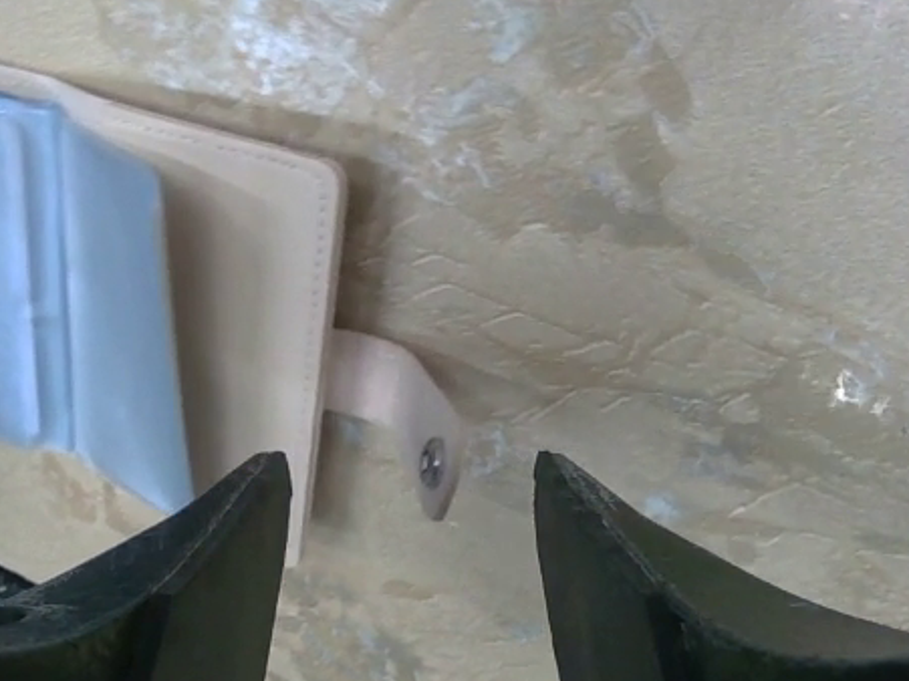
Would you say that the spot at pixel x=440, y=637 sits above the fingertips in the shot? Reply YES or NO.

NO

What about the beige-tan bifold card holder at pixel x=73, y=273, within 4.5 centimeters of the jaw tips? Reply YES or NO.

NO

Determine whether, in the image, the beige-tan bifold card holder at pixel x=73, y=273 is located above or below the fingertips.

above

